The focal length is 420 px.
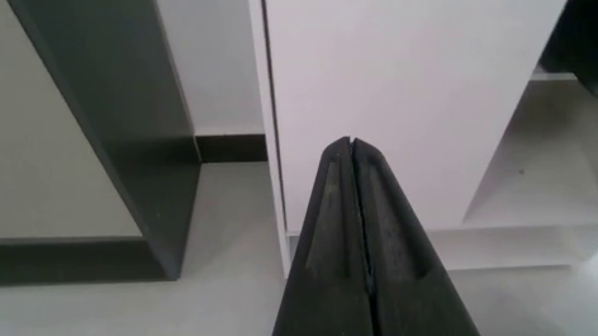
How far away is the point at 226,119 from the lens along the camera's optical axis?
878mm

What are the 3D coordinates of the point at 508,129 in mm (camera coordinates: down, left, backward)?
(-69, -381, -736)

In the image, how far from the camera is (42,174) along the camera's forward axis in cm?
52.6

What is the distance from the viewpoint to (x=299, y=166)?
53.5 cm

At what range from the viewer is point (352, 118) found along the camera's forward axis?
0.478 meters

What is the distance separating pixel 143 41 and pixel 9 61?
9.73 inches

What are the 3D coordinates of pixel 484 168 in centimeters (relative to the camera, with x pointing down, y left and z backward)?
(0.0, -25.1, -54.9)

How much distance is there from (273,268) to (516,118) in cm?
53.0

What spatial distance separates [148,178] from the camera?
24.99 inches

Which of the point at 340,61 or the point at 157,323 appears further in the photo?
the point at 157,323

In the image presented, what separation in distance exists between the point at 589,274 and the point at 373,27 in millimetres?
680

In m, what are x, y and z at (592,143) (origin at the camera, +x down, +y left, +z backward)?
(-0.041, -0.500, -0.680)

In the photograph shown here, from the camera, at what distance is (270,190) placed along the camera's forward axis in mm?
875

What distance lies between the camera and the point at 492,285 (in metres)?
0.738

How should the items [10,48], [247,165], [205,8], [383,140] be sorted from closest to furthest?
1. [10,48]
2. [383,140]
3. [205,8]
4. [247,165]

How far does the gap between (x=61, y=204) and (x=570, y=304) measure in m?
0.845

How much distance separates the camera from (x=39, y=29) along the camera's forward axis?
385mm

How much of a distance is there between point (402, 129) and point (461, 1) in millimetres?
162

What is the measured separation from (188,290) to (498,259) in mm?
570

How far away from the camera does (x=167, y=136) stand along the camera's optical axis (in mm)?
726

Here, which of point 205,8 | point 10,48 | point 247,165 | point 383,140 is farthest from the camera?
point 247,165

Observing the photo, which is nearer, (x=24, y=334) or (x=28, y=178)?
(x=28, y=178)

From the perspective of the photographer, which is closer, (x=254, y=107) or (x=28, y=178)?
(x=28, y=178)
